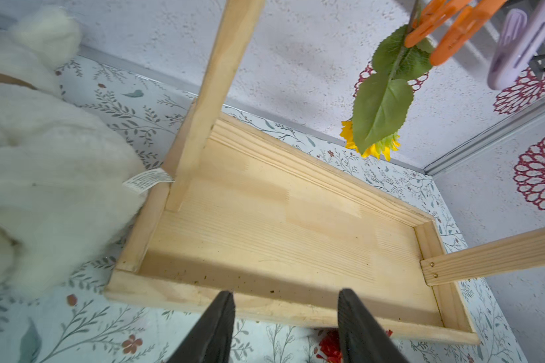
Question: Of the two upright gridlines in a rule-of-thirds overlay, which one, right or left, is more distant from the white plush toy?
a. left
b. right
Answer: b

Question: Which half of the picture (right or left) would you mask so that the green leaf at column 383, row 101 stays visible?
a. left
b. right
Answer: a

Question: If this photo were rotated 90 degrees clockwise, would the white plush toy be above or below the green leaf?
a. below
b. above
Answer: b

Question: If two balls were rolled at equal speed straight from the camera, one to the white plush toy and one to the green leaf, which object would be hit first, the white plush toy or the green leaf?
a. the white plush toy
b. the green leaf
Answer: a

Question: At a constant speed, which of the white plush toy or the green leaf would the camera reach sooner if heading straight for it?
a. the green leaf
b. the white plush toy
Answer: b

